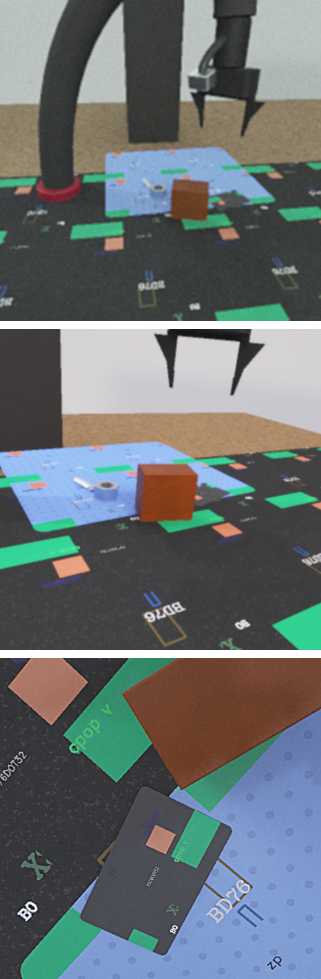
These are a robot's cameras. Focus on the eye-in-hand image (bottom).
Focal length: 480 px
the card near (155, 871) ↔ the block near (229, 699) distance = 0.12 m
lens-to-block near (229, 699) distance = 0.17 m
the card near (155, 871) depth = 0.26 m
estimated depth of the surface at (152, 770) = 0.25 m
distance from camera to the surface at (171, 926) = 0.27 m
